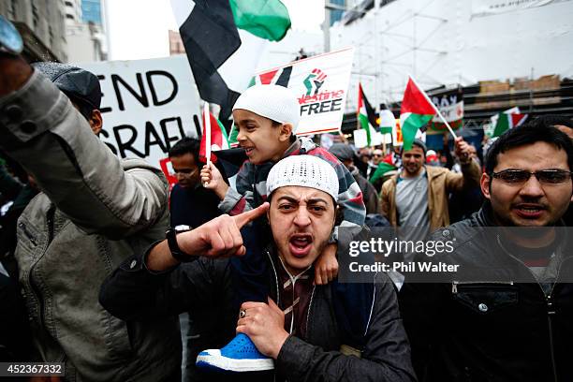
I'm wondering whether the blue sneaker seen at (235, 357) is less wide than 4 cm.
no

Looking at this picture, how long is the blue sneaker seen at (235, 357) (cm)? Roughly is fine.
approx. 16 cm

